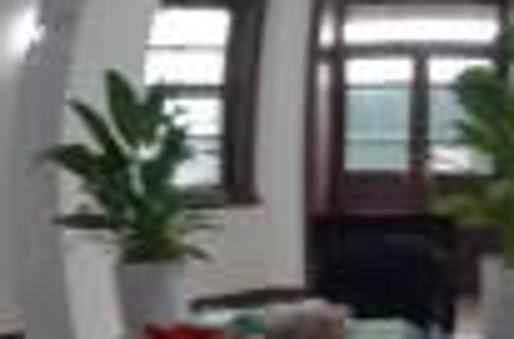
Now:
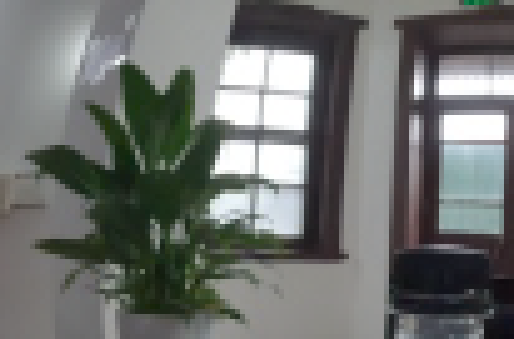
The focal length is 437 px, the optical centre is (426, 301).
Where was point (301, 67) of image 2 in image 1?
[216, 23]
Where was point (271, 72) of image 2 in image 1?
[187, 29]
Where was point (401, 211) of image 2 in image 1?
[312, 154]
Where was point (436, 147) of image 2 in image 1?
[343, 91]
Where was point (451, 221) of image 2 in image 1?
[358, 161]
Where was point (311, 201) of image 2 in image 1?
[227, 151]
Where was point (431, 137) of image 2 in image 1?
[338, 82]
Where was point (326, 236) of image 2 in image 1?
[242, 183]
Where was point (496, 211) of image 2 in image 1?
[401, 149]
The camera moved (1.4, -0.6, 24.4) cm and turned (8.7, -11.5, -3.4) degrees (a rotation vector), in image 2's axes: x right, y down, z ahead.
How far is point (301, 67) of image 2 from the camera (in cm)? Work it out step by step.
Match in image 1: (216, 23)
Lens distortion: too large to triangulate
Depth by eye ~ 326.3 cm
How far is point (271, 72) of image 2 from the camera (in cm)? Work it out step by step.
Match in image 1: (187, 29)
Lens distortion: too large to triangulate
Depth by eye ~ 313.2 cm
